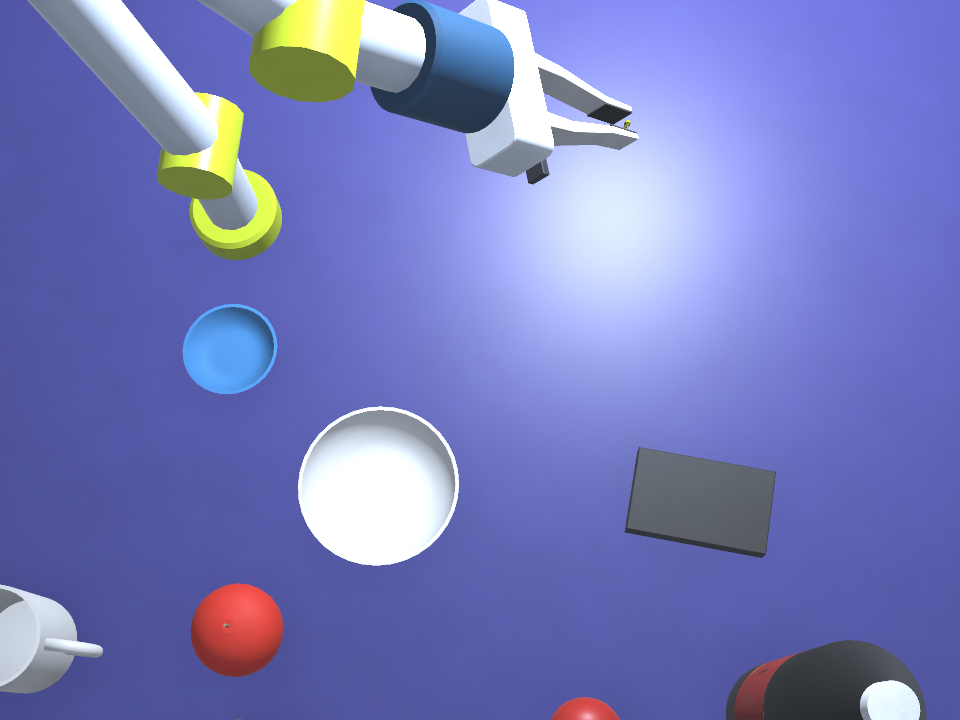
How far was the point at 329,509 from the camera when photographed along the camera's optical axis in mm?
1040

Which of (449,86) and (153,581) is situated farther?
(153,581)

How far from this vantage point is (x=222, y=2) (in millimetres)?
664

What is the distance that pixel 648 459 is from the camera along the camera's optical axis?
1.036 meters

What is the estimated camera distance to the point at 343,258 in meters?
1.122

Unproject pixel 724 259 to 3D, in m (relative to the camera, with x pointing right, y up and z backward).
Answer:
(0.225, 0.093, -1.112)

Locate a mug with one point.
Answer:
(47,646)

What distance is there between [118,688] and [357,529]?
23.7 centimetres

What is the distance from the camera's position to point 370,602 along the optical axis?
1026 mm

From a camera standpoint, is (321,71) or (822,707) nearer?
(321,71)

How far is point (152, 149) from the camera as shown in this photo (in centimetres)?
116.1

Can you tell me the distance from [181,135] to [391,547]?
14.94 inches

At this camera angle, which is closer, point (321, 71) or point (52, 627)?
point (321, 71)

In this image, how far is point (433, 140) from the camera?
1.156 meters

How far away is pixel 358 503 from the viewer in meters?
1.048

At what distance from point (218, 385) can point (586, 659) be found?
40.1cm

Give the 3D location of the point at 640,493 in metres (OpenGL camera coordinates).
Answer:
(0.137, -0.114, -1.027)

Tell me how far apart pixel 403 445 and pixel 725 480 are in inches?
11.00

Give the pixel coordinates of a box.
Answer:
(701, 502)
